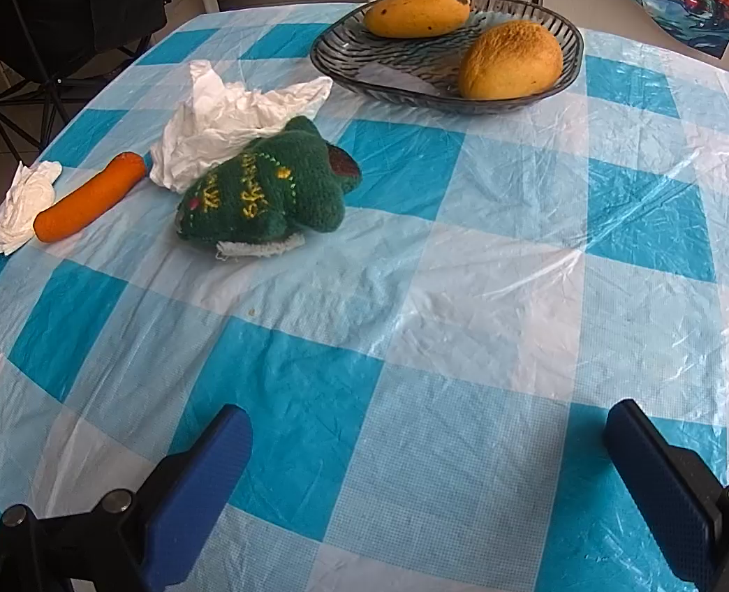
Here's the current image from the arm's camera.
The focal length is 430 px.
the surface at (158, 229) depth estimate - 0.168 metres
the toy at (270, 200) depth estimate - 0.138 metres
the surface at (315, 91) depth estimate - 0.169 metres
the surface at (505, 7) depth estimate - 0.227 metres
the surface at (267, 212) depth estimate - 0.138 metres
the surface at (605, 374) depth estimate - 0.109 metres
